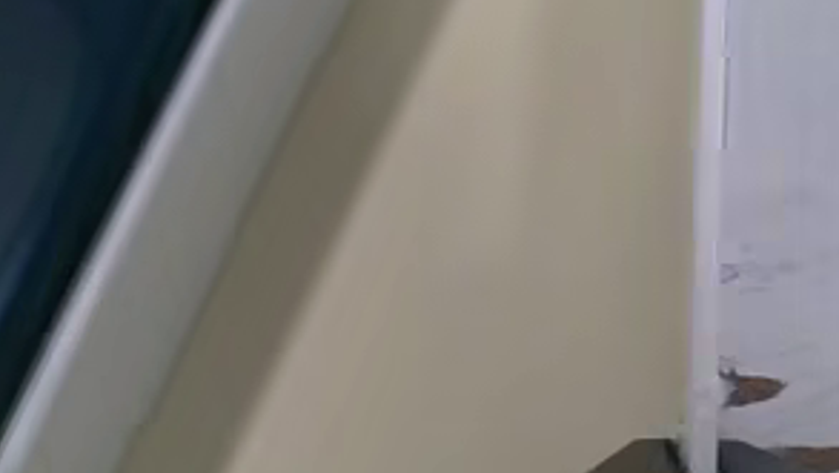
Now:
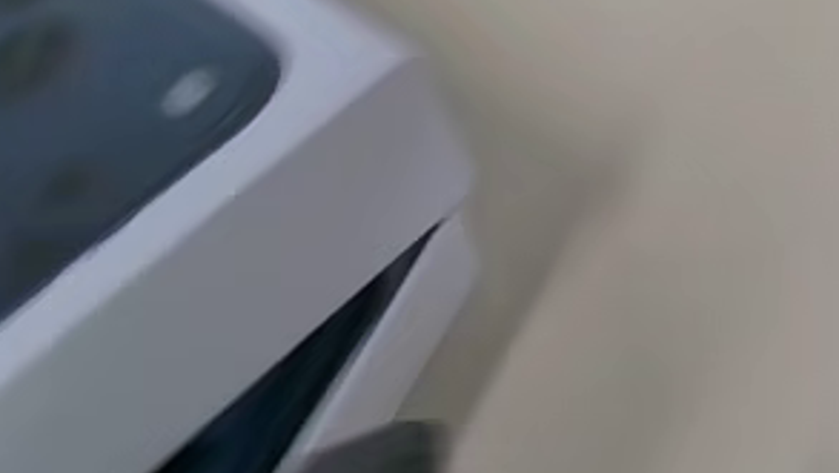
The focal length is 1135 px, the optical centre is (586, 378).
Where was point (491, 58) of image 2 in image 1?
out of view
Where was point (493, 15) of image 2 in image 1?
out of view
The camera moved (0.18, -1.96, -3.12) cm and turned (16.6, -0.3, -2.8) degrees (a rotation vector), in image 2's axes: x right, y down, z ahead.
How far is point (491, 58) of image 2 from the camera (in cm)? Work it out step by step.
Match in image 1: out of view, so can't triangulate
Depth ≈ 18.7 cm
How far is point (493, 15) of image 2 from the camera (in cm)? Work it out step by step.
Match in image 1: out of view, so can't triangulate
Depth ≈ 19.0 cm
